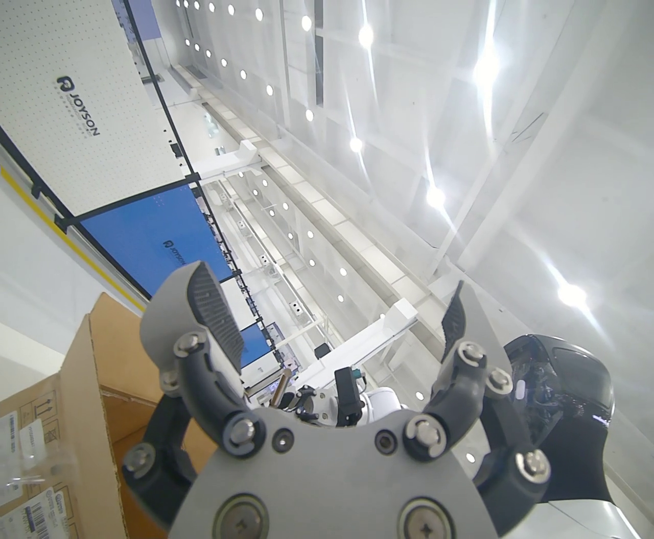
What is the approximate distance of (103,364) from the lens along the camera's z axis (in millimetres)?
348

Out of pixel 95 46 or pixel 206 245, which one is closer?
pixel 95 46

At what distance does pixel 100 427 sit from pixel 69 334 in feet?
6.188

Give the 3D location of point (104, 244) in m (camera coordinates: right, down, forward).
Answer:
(-2.042, -0.220, 2.073)

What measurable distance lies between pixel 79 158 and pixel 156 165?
481 millimetres

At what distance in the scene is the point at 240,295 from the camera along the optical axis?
11.578 ft

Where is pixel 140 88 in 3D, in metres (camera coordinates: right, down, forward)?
(-1.325, -1.245, 1.559)

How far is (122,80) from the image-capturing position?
58.28 inches

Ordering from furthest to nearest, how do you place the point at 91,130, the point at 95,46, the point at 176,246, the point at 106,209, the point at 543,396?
1. the point at 176,246
2. the point at 106,209
3. the point at 91,130
4. the point at 95,46
5. the point at 543,396

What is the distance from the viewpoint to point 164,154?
6.239 feet

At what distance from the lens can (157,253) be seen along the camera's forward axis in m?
2.411

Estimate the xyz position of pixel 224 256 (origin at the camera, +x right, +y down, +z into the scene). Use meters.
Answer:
(-1.308, -0.150, 2.899)

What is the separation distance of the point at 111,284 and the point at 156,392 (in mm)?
2425

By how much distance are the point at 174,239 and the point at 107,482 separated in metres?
2.689

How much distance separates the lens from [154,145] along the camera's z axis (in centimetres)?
182.4

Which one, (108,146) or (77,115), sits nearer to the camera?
(77,115)

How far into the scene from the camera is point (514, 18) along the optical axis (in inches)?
93.94

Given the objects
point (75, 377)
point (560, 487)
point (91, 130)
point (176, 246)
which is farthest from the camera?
point (176, 246)

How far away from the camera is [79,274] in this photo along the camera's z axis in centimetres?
177.2

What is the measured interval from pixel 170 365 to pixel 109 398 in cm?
44.8

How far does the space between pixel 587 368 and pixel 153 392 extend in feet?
2.595

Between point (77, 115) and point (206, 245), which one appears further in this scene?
point (206, 245)

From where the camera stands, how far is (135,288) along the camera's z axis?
250.9 centimetres
